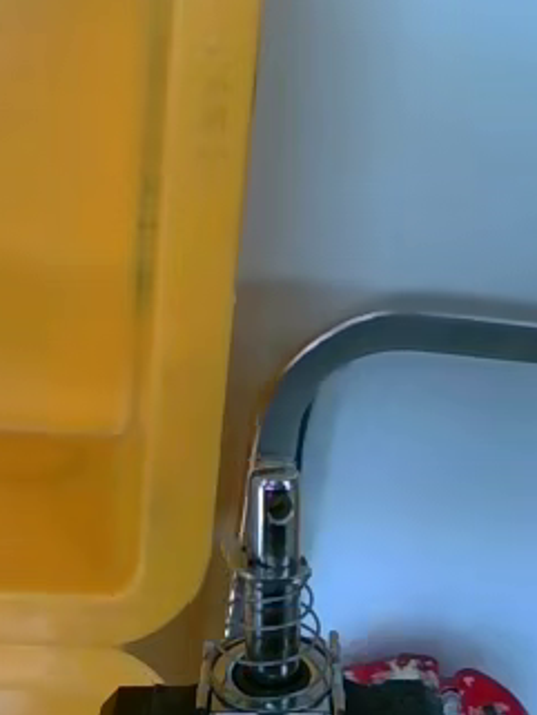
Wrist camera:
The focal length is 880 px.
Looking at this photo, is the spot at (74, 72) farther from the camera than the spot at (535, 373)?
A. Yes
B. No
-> B
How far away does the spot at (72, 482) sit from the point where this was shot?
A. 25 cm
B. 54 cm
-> A
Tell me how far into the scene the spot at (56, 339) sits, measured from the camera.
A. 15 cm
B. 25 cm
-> B
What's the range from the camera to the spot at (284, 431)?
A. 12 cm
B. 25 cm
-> B
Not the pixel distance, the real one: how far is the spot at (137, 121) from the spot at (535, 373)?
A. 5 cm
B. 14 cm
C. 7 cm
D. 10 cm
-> B
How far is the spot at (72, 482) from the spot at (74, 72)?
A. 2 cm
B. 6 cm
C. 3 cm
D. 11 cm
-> D
